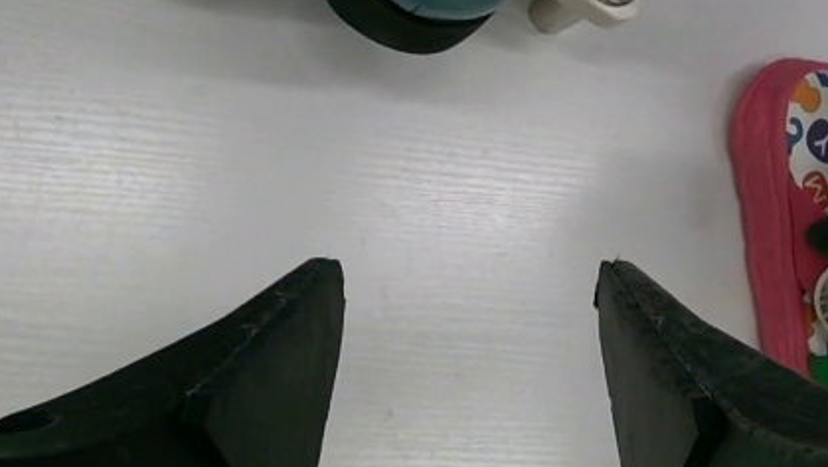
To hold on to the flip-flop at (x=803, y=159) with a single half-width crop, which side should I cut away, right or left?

Left.

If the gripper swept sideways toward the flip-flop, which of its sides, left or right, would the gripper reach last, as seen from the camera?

Right.

